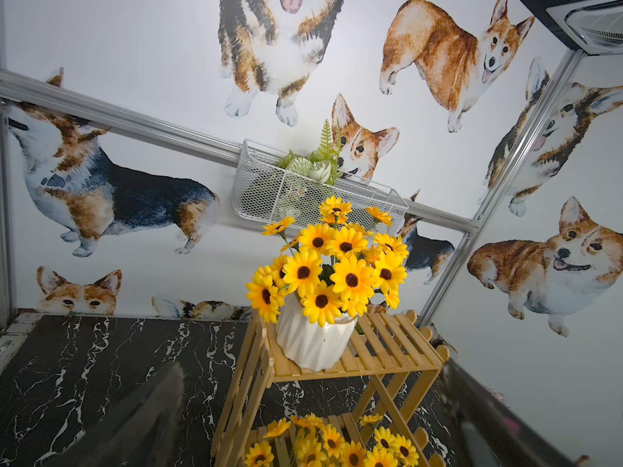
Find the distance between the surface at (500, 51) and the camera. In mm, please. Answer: 650 mm
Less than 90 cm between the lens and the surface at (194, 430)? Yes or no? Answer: yes
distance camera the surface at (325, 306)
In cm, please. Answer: 23.8 cm
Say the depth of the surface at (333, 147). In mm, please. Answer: 628 mm
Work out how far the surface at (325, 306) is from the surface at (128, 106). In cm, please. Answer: 49.0 cm
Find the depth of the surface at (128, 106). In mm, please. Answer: 461 mm
